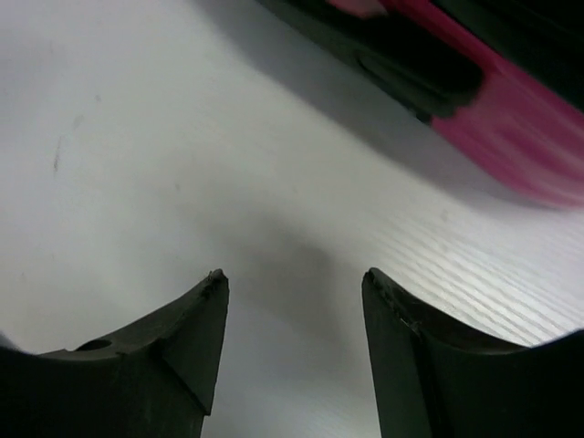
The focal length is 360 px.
Which is farther from the spot the photo was taken from, the surface at (324, 93) or the surface at (487, 257)? the surface at (324, 93)
Judging by depth only, is the surface at (154, 402) nearer to the viewer than the surface at (159, 259)? yes
closest to cam between the surface at (87, 44) and the surface at (414, 144)? the surface at (414, 144)
